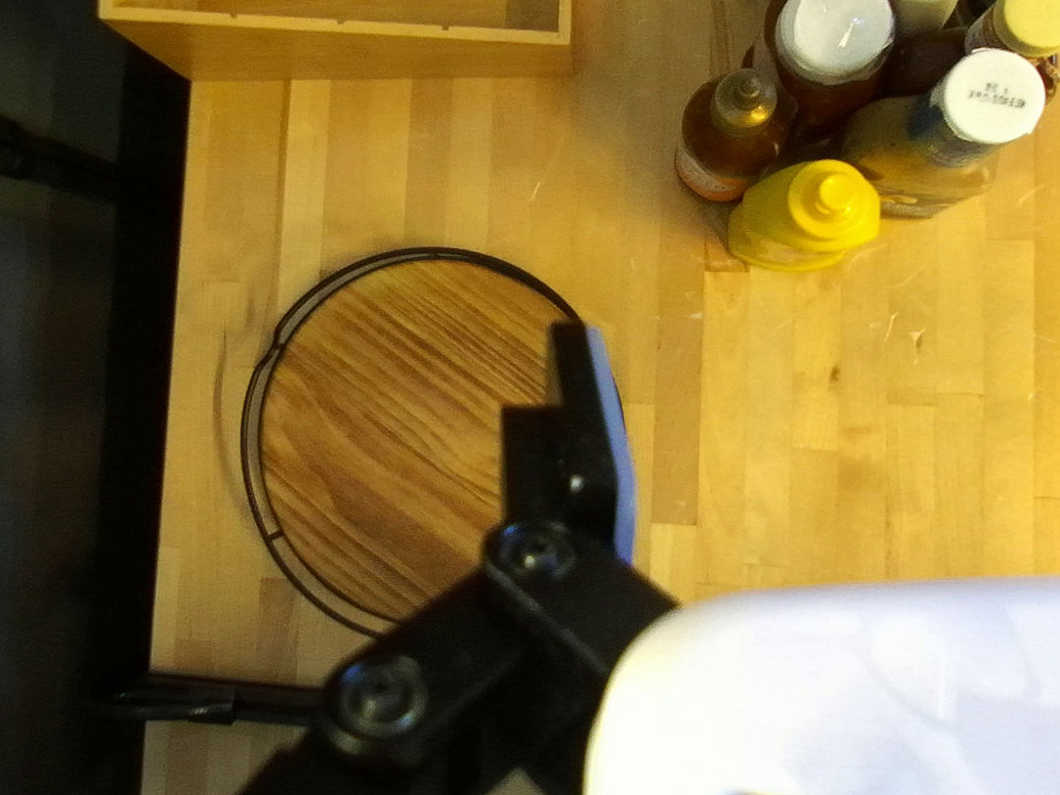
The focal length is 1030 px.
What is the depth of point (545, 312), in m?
0.65
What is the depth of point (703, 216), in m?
0.66
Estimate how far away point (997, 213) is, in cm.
63.4
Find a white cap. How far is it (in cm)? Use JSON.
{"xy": [838, 16], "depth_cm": 51.1}
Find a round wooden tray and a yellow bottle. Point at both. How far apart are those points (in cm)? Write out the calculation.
Round wooden tray: pixel (408, 349), depth: about 65.4 cm
Yellow bottle: pixel (806, 217), depth: about 51.7 cm
Difference across the image: about 22.1 cm
Depth difference = 65.4 - 51.7 = 13.7 cm
Straight-line distance = sqrt(difference across the image^2 + depth difference^2) = sqrt(22.1^2 + 13.7^2) = 26.0 cm
